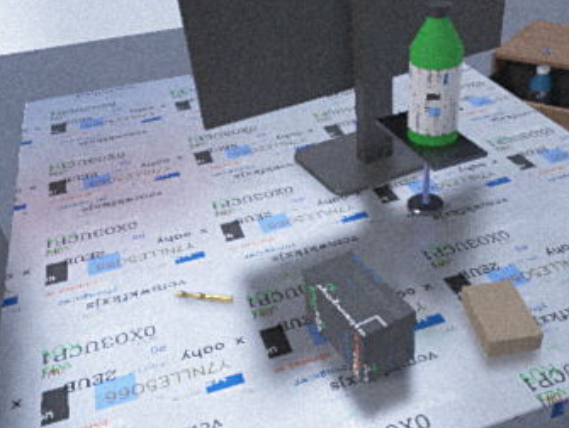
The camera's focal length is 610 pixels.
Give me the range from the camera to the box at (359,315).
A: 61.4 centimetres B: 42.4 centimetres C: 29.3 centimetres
A
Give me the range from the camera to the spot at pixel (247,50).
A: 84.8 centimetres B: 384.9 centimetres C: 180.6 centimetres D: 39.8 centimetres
A
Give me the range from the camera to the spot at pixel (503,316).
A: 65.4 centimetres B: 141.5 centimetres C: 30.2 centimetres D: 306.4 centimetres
A
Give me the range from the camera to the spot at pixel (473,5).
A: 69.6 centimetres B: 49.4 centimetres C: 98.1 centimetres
C
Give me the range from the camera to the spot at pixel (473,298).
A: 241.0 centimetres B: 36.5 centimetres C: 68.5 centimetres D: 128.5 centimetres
C
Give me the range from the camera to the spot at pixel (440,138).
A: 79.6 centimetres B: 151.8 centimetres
A
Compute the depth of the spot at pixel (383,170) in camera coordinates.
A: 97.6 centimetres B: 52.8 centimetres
A
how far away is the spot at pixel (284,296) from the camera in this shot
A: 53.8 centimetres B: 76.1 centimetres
B
